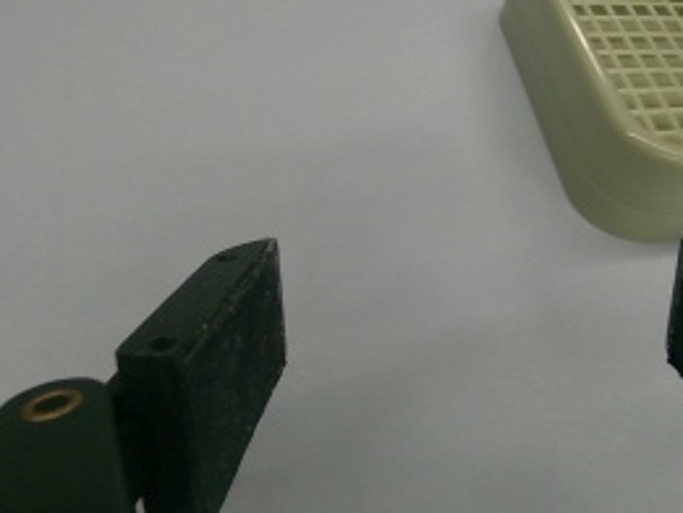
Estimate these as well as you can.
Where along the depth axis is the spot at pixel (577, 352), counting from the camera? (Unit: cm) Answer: 14.1
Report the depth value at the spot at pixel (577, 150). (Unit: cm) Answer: 16.1
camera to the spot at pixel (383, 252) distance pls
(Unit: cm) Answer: 15.7
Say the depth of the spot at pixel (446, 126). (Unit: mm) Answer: 183
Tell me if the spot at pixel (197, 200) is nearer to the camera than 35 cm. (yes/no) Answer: Yes.
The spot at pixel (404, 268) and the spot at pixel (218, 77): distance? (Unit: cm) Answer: 9.3
